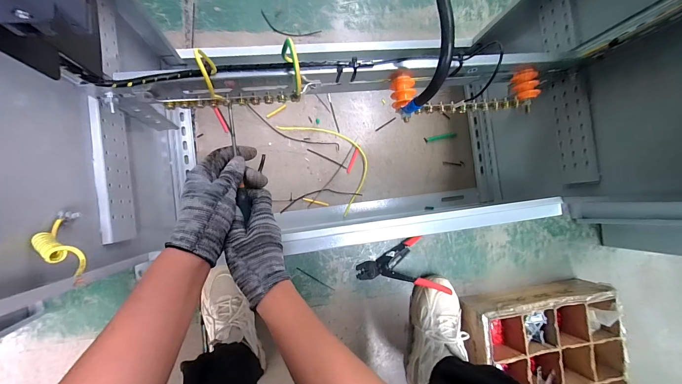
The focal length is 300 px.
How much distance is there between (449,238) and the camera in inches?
27.16

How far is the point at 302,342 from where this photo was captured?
0.303 m

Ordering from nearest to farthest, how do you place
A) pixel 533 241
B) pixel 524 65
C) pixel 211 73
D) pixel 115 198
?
pixel 211 73, pixel 115 198, pixel 524 65, pixel 533 241

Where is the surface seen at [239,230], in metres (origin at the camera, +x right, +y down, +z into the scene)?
(-0.115, 0.044, 0.337)

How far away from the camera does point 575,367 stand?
2.097 feet

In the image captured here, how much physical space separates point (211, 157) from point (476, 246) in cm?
61.8

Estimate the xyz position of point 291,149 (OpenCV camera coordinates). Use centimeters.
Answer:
(-10.7, -9.2, 64.7)

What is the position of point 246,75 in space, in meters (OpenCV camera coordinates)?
(-0.112, -0.136, 0.347)

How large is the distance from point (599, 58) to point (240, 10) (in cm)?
65.5

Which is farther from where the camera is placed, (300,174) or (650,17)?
(300,174)

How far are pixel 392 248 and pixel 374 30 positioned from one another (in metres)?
0.505

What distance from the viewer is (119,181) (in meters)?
0.384

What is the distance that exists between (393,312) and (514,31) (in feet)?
2.033

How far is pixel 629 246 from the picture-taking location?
83.8 cm

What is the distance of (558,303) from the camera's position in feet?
2.020

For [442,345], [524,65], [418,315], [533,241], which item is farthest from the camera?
[533,241]

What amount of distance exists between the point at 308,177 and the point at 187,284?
385 millimetres

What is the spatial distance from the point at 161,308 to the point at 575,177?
0.605m

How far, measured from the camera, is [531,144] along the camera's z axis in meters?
0.578

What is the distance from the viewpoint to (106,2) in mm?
393

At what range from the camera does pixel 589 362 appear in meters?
0.626

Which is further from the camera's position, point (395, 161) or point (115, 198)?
point (395, 161)
